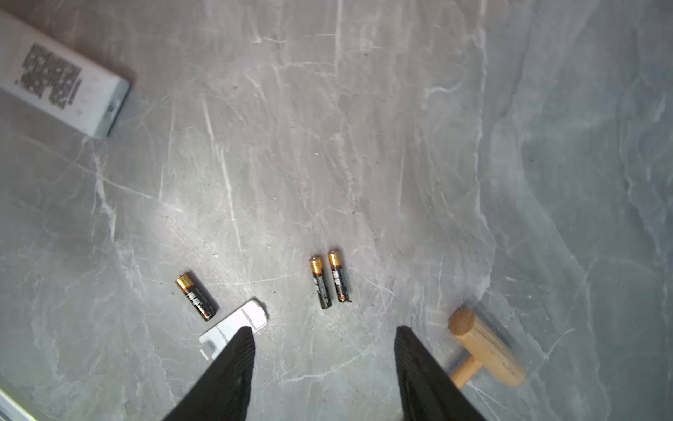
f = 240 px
pixel (223,100) depth value: 200 millimeters
the wooden mallet seen at (484,350) z distance from camera: 205 millimeters
d(pixel (223,100), pixel (291,321)): 193 millimeters
direct distance the wooden mallet seen at (484,350)–pixel (308,128): 236 millimeters
pixel (364,24) z distance from camera: 204 millimeters
camera range to pixel (308,128): 207 millimeters
pixel (450,290) range from camera: 227 millimeters
